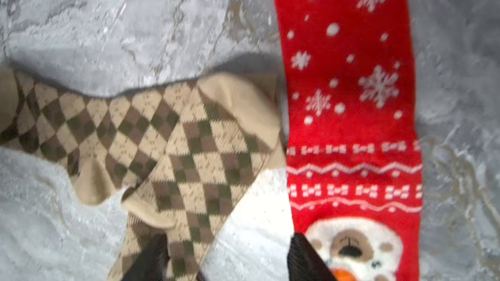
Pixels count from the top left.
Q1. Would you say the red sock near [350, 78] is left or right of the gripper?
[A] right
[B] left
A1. A

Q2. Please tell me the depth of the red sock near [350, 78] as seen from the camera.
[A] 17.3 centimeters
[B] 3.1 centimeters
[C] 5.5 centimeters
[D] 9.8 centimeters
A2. A

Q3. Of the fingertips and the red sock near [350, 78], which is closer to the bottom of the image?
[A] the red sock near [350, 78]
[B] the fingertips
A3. B

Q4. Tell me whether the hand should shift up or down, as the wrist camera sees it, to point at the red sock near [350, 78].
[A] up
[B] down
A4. A

